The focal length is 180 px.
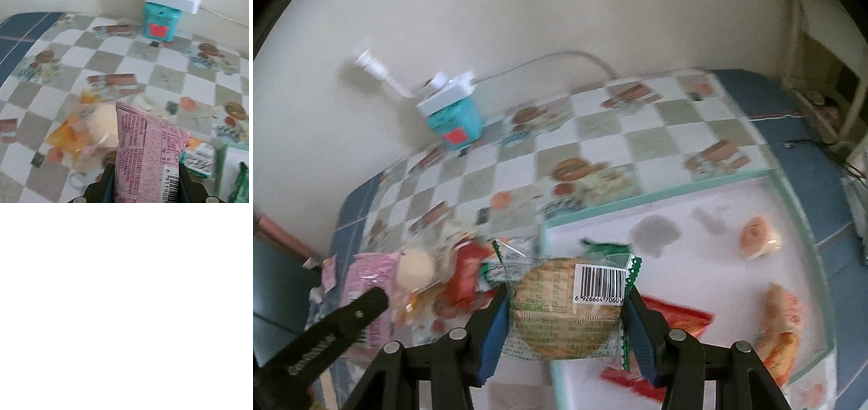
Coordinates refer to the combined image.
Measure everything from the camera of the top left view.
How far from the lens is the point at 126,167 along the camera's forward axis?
0.307 feet

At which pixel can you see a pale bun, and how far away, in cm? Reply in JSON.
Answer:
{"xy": [103, 124], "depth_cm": 19.8}

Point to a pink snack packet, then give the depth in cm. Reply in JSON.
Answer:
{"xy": [147, 179], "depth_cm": 8.6}

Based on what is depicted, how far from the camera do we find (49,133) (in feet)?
0.892

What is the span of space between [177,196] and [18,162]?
0.267 metres

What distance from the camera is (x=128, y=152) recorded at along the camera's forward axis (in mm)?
98

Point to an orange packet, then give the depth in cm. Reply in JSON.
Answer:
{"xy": [67, 137], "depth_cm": 23.0}

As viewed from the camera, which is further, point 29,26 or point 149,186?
point 29,26

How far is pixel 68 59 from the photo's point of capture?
1.188ft

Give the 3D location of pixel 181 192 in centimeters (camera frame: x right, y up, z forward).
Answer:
(3.1, -4.9, 8.4)

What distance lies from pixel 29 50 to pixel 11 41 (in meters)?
0.112

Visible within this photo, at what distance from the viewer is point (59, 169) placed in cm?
24.0

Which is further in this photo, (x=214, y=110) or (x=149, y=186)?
(x=214, y=110)

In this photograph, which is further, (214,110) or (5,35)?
(5,35)

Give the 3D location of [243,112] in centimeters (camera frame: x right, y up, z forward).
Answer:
(23.2, -1.5, 28.8)

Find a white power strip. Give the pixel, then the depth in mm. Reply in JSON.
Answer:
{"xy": [173, 0], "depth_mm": 305}

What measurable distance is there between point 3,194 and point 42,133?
0.130m

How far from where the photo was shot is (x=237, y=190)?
7.51 inches

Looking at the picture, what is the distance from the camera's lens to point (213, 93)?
1.022 ft

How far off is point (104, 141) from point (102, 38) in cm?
28.2

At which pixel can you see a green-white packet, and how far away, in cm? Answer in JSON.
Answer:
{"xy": [199, 160], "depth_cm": 22.0}

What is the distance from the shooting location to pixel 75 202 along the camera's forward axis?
2.84 inches
